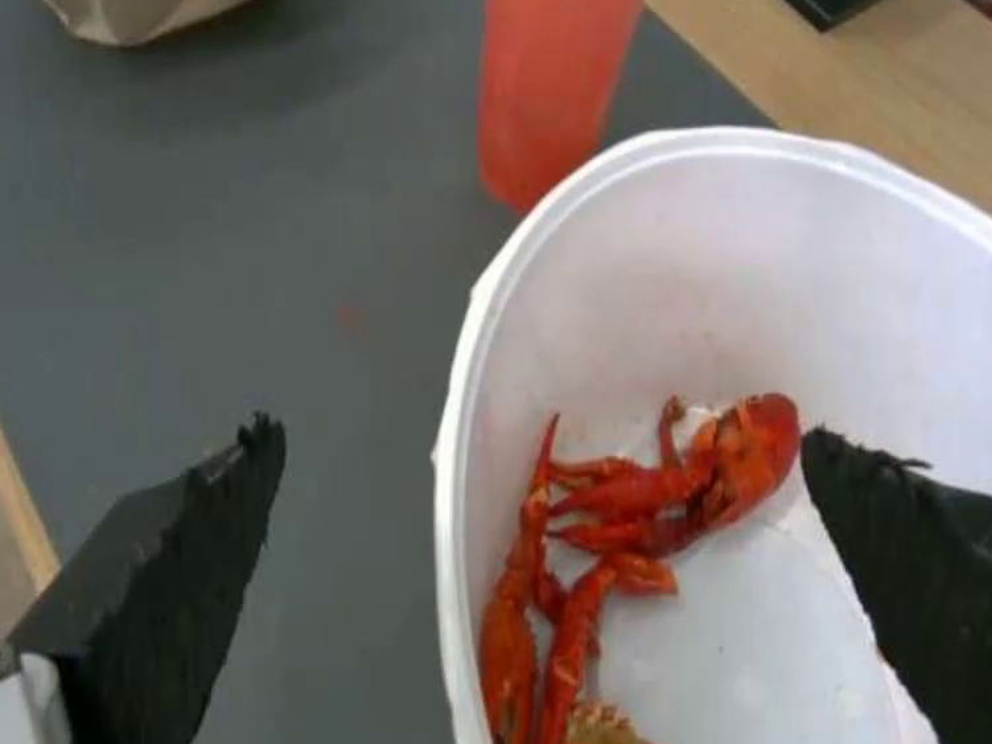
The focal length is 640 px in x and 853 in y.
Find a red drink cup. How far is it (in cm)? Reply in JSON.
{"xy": [560, 24], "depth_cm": 24.9}
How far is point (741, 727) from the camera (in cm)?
22.1
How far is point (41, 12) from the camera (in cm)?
33.9
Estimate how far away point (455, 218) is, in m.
0.311
